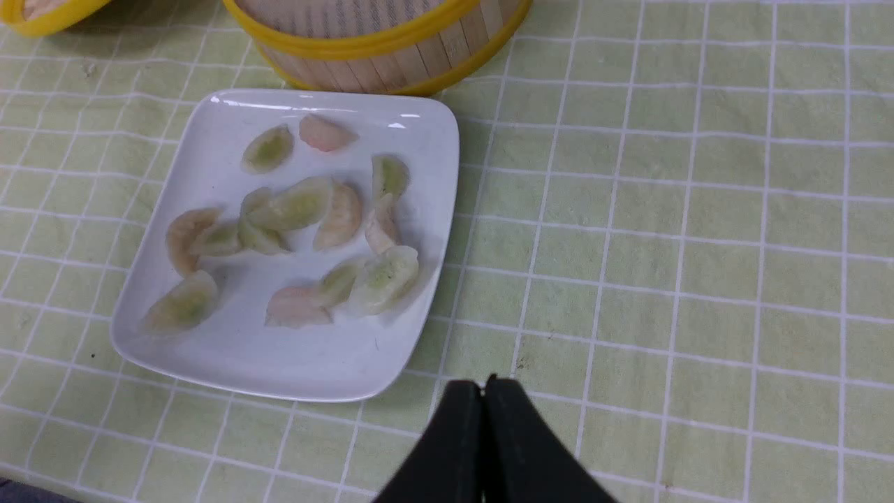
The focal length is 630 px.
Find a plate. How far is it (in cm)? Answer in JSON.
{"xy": [336, 362], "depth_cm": 43.1}
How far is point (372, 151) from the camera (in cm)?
49.3
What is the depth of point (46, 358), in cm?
49.1
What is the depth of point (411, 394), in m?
0.416
